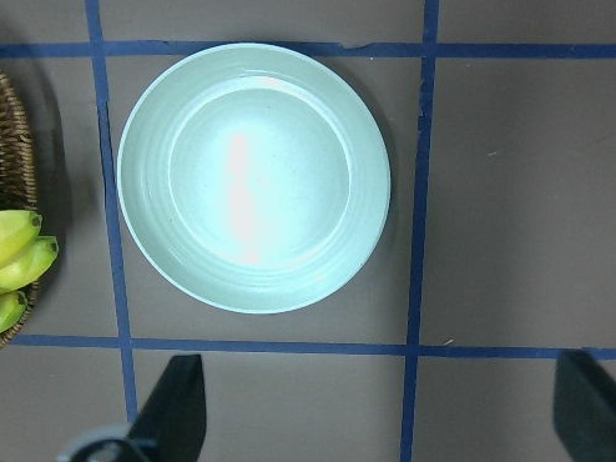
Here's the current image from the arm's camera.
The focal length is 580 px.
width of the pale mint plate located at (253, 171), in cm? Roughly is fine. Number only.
20
